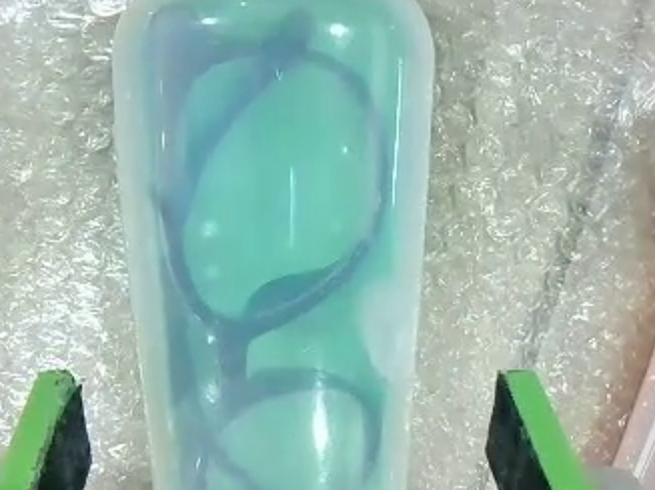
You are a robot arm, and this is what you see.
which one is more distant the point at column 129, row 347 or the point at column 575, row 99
point at column 129, row 347

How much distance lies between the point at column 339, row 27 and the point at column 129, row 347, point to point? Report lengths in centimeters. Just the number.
9.6

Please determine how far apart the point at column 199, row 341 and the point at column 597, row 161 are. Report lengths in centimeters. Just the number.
9.8

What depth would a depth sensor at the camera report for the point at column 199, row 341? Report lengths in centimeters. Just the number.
15.5

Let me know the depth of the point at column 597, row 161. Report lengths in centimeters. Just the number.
15.6

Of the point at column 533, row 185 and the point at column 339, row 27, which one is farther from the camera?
point at column 533, row 185

